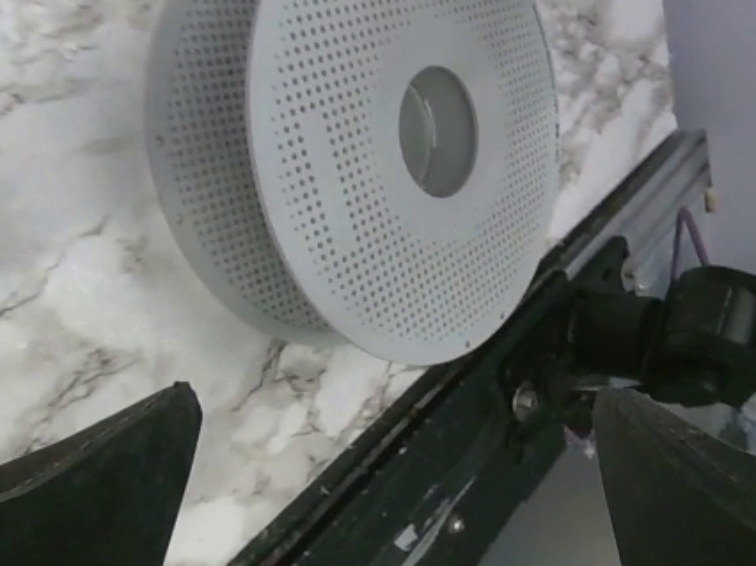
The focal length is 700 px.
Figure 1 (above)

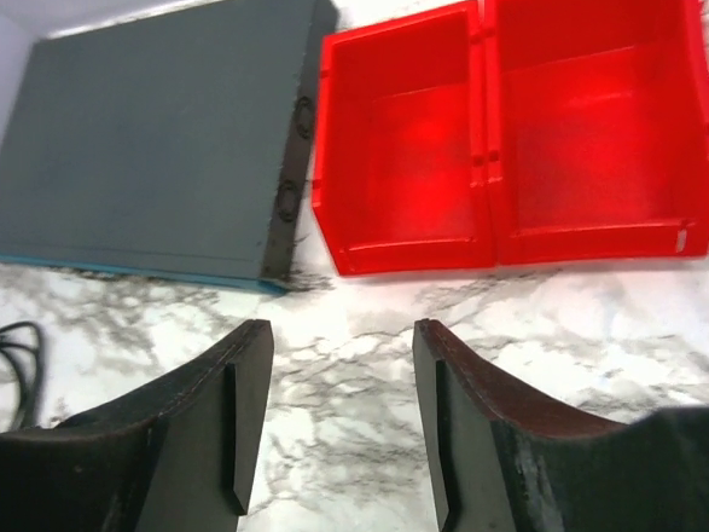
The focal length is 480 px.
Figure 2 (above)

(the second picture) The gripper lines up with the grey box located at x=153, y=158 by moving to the left.
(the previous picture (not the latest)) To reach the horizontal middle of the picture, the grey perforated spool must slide right.
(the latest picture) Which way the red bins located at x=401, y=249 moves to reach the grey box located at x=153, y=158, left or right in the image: left.
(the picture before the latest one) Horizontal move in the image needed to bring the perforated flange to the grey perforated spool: left.
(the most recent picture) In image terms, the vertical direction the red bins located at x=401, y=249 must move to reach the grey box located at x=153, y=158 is up.
